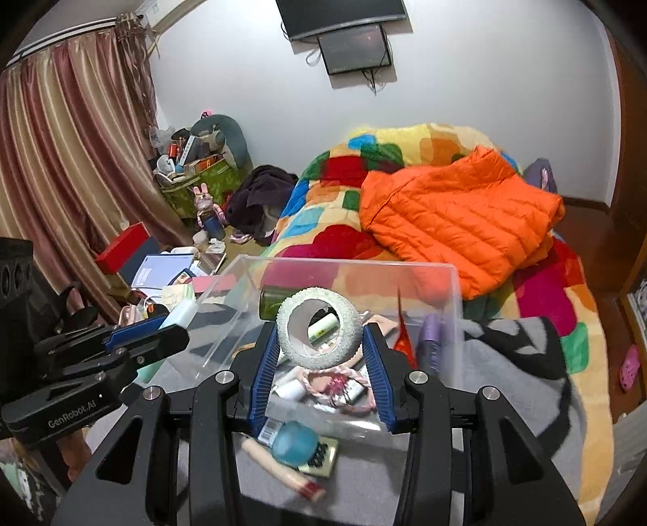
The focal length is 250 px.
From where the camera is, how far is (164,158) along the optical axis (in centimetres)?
162.1

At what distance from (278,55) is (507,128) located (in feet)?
5.21

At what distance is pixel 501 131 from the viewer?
3.691 ft

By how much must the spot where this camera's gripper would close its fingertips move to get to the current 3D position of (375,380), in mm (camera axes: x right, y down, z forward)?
(21, 6, -42)

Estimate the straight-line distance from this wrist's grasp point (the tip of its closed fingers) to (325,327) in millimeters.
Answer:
142

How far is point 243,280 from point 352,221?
390mm

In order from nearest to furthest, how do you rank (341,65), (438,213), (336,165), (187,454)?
(187,454)
(438,213)
(336,165)
(341,65)

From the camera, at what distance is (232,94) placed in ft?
4.72

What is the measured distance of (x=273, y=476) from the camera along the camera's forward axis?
15.6 centimetres

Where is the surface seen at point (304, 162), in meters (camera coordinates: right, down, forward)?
(-0.100, -0.780, 1.723)

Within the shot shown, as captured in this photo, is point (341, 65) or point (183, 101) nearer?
point (341, 65)

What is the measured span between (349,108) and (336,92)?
13.6 cm

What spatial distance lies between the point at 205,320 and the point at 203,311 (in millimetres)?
11

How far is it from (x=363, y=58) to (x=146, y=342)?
1.62 m

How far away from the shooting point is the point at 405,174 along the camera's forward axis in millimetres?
548

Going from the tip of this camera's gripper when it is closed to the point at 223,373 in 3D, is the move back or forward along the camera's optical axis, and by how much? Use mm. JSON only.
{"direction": "back", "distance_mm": 51}

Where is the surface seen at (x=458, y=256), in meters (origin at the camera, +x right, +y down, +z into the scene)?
(0.251, -0.022, 0.398)

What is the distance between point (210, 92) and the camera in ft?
4.72

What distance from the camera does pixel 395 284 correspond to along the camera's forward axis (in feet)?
0.82

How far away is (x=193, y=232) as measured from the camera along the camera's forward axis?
1.87m

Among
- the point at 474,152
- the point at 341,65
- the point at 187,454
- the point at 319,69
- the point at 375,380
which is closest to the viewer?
the point at 375,380

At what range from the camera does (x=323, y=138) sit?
61.71 inches

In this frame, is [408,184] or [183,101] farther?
[183,101]

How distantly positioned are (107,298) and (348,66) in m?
2.19

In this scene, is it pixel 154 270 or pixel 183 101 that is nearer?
pixel 154 270

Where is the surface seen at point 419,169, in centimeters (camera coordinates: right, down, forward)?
(24.6, -24.1, 53.8)

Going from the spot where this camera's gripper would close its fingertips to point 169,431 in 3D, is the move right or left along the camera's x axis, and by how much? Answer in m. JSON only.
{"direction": "left", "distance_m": 0.049}
